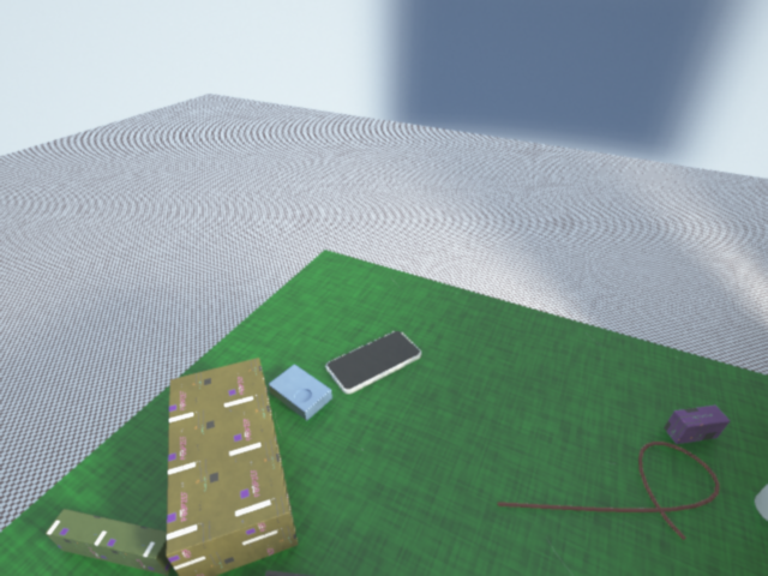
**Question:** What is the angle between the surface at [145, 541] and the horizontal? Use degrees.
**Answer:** 0 deg

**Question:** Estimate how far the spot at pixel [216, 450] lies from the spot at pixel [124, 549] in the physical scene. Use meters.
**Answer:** 0.122 m

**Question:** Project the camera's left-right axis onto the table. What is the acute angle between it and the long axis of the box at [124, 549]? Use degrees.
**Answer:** 11 deg

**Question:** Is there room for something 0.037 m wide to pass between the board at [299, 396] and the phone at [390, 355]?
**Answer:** Nope

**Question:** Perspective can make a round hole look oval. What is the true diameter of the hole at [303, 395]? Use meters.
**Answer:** 0.026 m

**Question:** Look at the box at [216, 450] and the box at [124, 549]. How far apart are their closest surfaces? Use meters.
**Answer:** 0.005 m

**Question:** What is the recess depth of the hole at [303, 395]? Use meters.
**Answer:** 0.005 m

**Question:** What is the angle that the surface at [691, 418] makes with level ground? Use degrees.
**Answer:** 1 deg

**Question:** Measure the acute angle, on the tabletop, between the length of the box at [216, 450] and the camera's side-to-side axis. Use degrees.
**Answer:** 70 deg

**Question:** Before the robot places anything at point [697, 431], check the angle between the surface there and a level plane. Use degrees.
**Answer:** 89 deg

